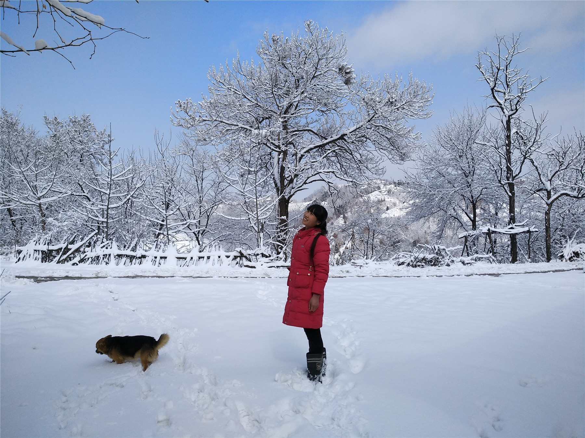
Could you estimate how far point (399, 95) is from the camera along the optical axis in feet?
44.3

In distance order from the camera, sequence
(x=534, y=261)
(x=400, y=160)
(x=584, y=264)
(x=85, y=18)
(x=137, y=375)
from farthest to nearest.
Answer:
1. (x=534, y=261)
2. (x=400, y=160)
3. (x=584, y=264)
4. (x=137, y=375)
5. (x=85, y=18)

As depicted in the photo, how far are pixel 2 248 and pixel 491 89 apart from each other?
1111 inches

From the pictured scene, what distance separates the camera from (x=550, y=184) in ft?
51.5

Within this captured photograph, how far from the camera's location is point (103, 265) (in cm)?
992

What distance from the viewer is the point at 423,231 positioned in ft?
89.5

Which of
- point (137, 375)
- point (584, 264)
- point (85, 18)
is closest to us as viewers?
point (85, 18)

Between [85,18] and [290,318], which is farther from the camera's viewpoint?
[290,318]

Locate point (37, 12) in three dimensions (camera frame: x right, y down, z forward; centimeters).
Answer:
(-148, -120, 179)

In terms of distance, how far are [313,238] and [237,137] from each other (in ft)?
39.5

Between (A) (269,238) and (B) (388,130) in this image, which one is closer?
(B) (388,130)

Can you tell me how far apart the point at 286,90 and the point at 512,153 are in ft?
43.7

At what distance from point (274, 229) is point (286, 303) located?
1281 centimetres

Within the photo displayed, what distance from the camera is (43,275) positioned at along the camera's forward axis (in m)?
8.39

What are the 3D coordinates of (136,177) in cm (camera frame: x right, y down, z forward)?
(-908, -242, 1803)

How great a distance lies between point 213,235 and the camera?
822 inches

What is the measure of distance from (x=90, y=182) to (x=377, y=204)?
1715 cm

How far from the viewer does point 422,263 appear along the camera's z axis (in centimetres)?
1242

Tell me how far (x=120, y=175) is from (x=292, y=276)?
15.2 meters

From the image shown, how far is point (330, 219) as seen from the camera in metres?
19.1

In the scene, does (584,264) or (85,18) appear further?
(584,264)

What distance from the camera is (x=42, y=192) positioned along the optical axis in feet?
54.6

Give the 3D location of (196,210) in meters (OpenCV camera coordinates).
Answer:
(-6.10, -0.55, 19.58)
